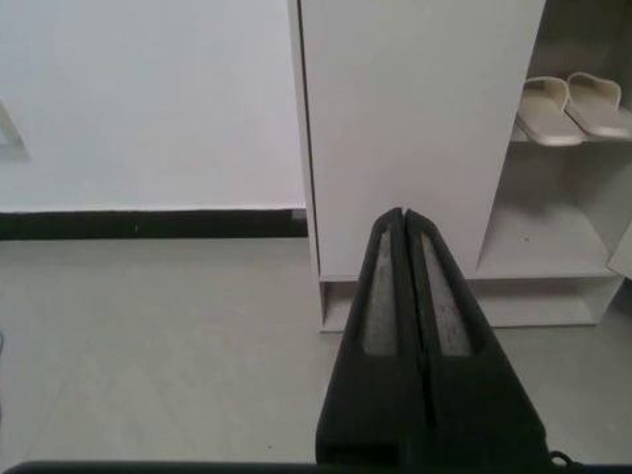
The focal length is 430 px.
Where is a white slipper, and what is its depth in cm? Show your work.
Location: (594, 91)
Opposite edges: (566, 105), (618, 105)
Span in pixels = 618 - 566 = 52 px
Actual span: about 8.7 cm
Depth = focal length * actual span / span in pixels = 430 * 8.7 / 52 = 71.9 cm
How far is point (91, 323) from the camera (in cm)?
83.0
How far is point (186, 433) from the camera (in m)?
0.699
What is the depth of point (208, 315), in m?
0.843
